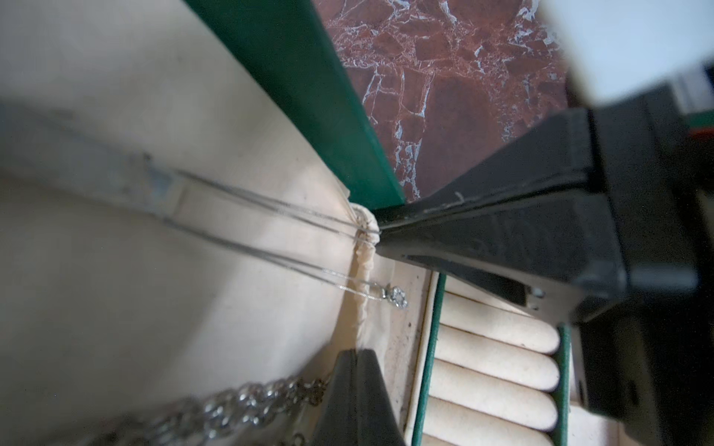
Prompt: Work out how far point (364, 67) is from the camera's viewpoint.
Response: 24.8 centimetres

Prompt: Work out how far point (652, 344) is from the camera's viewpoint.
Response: 6.6 centimetres

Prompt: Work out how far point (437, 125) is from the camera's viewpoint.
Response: 23.0 centimetres

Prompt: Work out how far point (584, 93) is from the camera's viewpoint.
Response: 6.5 centimetres

